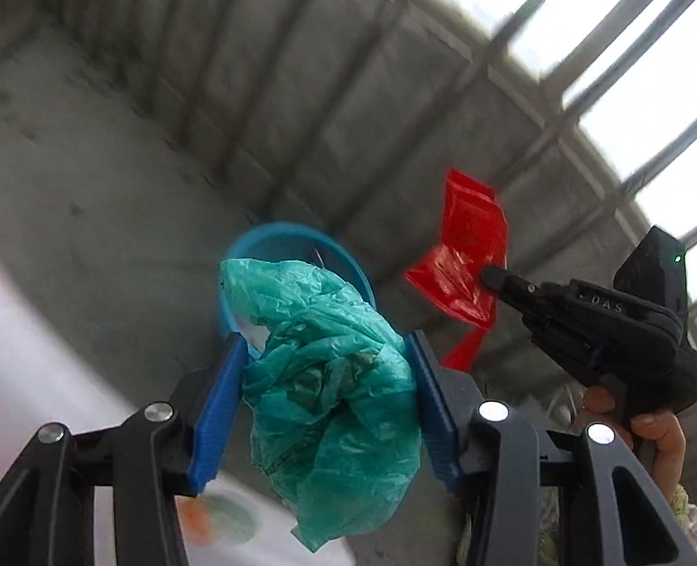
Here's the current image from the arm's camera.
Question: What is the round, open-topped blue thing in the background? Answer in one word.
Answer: Bucket

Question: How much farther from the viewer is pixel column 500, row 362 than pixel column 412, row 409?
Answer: ~87.8 cm

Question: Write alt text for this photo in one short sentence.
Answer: A gripper with blue pads holds a crumpled teal plastic bag, while a hand-held black tool grips something red nearby.

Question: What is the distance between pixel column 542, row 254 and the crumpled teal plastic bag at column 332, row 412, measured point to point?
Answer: ~78.5 cm

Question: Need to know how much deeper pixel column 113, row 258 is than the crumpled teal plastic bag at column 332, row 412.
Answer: ~58.5 cm

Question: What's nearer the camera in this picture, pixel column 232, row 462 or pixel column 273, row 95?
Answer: pixel column 232, row 462

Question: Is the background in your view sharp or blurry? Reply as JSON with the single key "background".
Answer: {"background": "blurry"}

